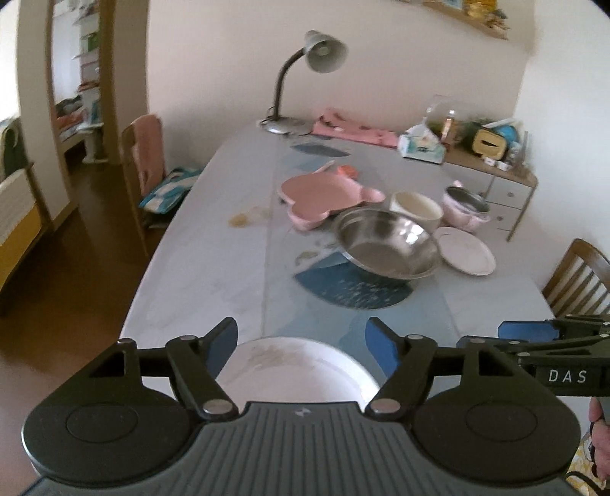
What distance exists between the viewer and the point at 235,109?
3.807ft

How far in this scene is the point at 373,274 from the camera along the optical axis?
39.9 centimetres

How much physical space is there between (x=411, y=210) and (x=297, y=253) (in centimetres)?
29.2

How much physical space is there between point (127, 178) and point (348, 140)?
2.750 ft

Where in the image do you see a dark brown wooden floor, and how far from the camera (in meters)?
(68, 267), 1.305 meters

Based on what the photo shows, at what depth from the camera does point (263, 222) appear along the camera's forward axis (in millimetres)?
548

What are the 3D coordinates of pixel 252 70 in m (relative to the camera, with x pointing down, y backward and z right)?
(-0.801, -1.044, -0.215)

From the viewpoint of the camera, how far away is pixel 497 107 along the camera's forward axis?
1.111 meters

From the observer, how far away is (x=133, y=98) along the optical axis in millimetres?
2163

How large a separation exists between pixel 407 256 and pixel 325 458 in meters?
0.506

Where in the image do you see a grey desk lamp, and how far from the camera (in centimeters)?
(325, 53), 77.7 centimeters

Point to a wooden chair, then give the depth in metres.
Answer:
(131, 168), 0.913 metres

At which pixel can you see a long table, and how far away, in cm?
(214, 260), 45.3 cm

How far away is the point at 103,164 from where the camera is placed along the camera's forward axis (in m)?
2.408

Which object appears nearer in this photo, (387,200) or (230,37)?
(387,200)

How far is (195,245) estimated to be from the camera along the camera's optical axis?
47.3 centimetres

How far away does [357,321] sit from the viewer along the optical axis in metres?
0.393

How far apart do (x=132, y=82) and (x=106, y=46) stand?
0.522 metres

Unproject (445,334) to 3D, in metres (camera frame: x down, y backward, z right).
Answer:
(0.123, -0.385, 0.219)

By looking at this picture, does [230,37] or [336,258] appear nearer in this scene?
[336,258]

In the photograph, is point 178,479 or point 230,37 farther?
point 230,37
